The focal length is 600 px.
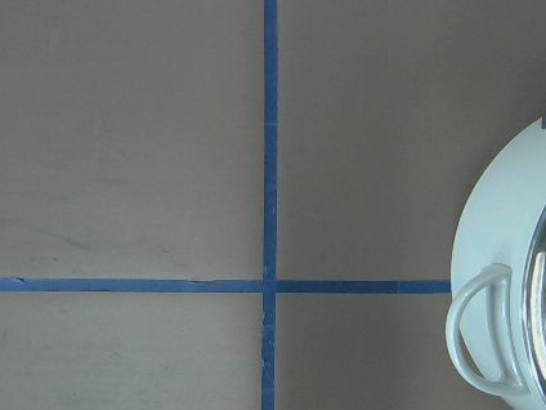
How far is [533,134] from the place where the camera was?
1.269 feet

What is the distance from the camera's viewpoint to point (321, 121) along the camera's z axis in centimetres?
44.7

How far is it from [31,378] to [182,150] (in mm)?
212

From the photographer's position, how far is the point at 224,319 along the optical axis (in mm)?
450

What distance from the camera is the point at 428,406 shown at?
0.455m

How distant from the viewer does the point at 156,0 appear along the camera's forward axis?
1.448 ft

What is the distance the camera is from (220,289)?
449mm

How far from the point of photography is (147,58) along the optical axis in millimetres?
443

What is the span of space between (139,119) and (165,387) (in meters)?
0.205

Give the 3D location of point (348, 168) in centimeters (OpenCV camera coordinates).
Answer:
(5.6, -2.7, 44.8)

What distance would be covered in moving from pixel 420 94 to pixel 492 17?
7.5 centimetres

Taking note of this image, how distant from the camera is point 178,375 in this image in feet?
1.479

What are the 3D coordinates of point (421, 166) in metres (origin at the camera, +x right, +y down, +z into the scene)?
(0.110, -0.028, 0.449)

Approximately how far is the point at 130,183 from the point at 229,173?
0.246ft

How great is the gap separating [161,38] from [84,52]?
58 millimetres

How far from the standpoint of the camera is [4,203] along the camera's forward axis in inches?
17.48

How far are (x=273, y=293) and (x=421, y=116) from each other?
171 millimetres

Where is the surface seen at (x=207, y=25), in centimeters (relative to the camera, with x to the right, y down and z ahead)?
(-4.8, -13.1, 44.3)
